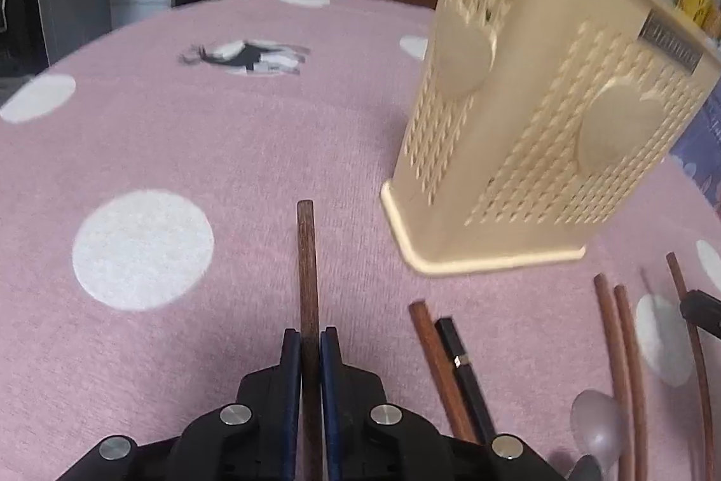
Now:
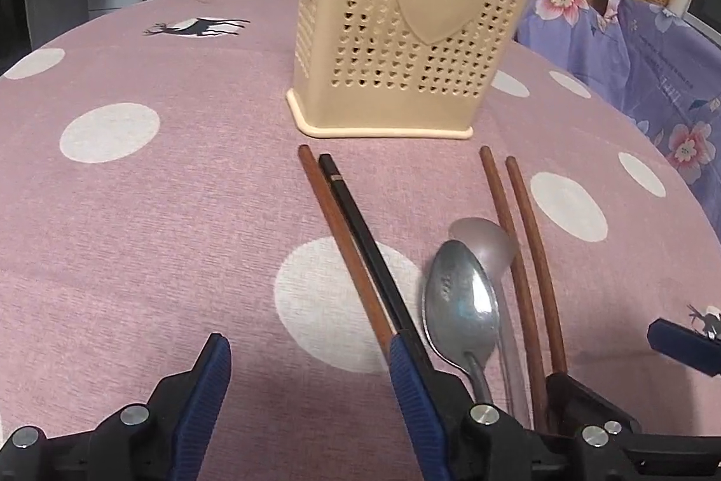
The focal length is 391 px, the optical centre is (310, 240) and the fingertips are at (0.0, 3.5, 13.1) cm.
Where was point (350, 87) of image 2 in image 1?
[484, 221]
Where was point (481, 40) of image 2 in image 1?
[635, 164]
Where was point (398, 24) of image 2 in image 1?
[566, 152]
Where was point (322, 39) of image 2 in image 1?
[469, 164]
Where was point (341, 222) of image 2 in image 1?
[467, 429]
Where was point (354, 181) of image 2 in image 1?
[476, 352]
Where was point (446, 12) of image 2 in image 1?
[621, 140]
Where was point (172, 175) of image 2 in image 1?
[244, 349]
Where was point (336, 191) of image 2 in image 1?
[462, 381]
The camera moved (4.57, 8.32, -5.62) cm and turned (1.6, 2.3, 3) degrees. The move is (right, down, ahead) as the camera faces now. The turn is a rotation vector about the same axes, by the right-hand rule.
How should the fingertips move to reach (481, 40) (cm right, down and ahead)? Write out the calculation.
Same point in image 1: (635, 164)
Lens distortion: too large to triangulate
Estimated depth ≈ 20.3 cm
Right of the camera ≈ 10.6 cm
Down from the camera ≈ -12.4 cm
Offset = (right, down, depth) - fingertips = (10.6, -12.4, 20.3) - (0.0, 3.5, 13.1) = (10.6, -15.9, 7.2) cm
Would the fingertips close on that exact spot? no
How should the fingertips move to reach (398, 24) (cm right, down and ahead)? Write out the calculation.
Same point in image 1: (566, 152)
Lens distortion: too large to triangulate
Estimated depth ≈ 18.8 cm
Right of the camera ≈ 4.8 cm
Down from the camera ≈ -11.9 cm
Offset = (right, down, depth) - fingertips = (4.8, -11.9, 18.8) - (0.0, 3.5, 13.1) = (4.8, -15.4, 5.7) cm
Would the fingertips close on that exact spot? no
